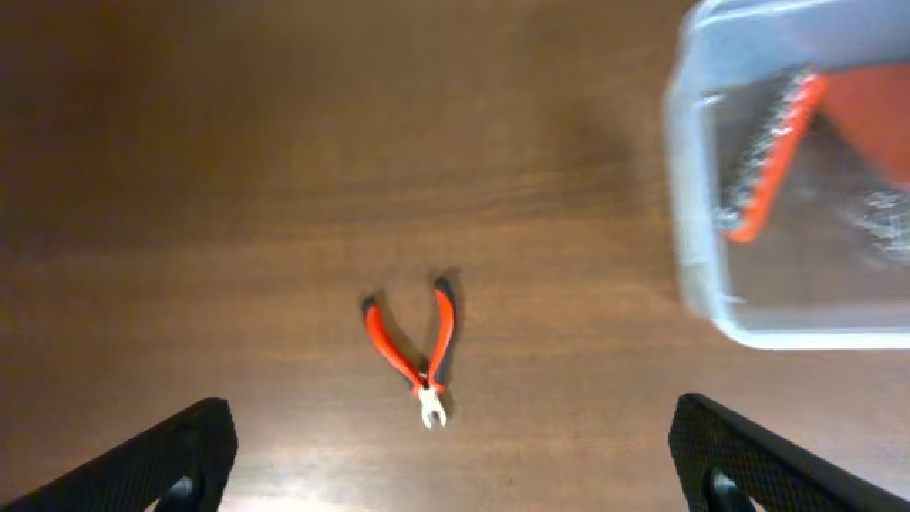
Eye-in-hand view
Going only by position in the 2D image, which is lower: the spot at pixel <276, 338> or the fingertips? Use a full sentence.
The fingertips are lower in the 2D image.

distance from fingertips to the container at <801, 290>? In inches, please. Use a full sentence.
The gap between the jaw tips and the container at <801, 290> is about 12.5 in.

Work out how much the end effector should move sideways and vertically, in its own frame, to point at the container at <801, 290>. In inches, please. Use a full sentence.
To line the gripper up with the container at <801, 290> in its own frame, it should move 9.2 in right and 3.3 in down.

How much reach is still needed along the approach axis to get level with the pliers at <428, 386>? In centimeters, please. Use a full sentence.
The forward distance from the fingertips along the gripper's pointing direction to the pliers at <428, 386> is 19.6 cm.

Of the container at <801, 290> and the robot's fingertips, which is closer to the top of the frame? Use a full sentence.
The container at <801, 290> is closer to the top edge than the robot's fingertips.

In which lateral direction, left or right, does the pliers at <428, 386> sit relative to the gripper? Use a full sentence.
Relative to the end effector, the pliers at <428, 386> falls on the left.

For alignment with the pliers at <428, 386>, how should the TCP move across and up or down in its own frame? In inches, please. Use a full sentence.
To center the pliers at <428, 386> on the tool axis, the gripper moves 0.8 in left and 6.5 in down.

